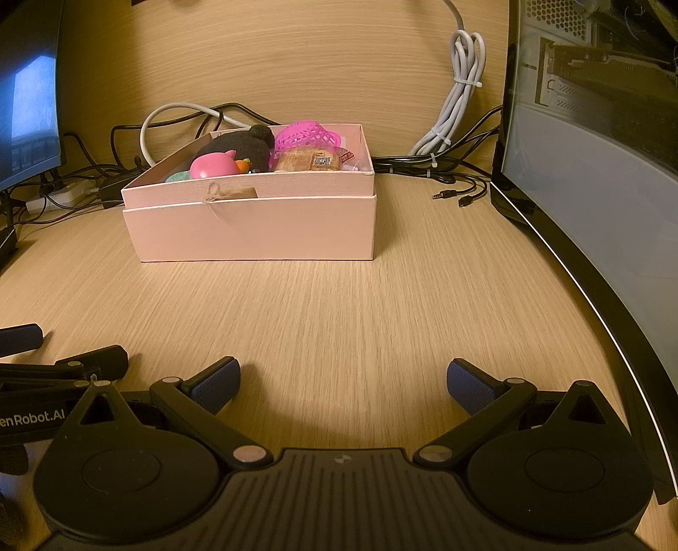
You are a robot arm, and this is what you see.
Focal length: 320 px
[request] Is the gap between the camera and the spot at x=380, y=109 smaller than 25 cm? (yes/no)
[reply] No
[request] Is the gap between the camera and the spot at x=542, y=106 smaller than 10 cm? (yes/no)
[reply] No
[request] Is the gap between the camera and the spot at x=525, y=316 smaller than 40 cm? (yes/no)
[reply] Yes
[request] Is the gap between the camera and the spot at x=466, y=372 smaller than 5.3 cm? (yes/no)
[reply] No
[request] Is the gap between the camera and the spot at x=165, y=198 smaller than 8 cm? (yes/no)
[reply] No
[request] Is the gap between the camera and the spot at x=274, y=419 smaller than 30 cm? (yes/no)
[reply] Yes
